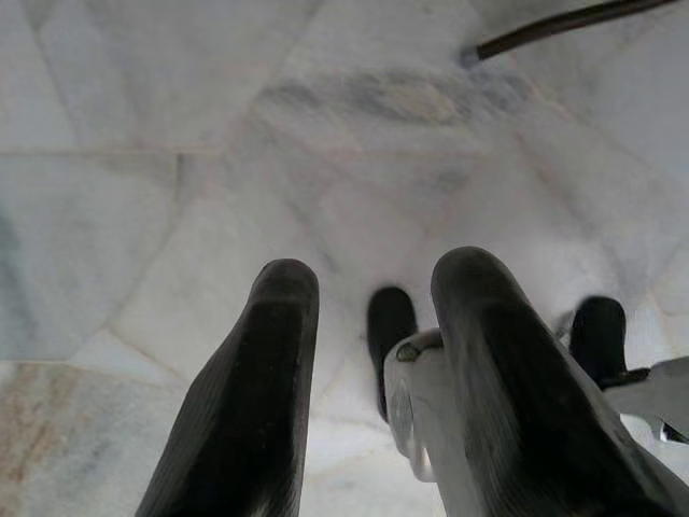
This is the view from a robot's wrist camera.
Need depth of pixel (606, 88) from the camera. In centimeters, please. about 63.5 centimetres
Need depth of pixel (518, 101) from the camera. In centimeters, please. about 63.5 centimetres
Need depth of pixel (346, 100) from the camera. In centimeters, please. about 63.8 centimetres
Need depth of pixel (434, 111) from the camera. In centimeters, please. about 63.6 centimetres
Need depth of pixel (127, 196) from the camera. In centimeters, please. about 64.4 centimetres
Need depth of pixel (65, 152) from the camera. In centimeters, please. about 64.6 centimetres
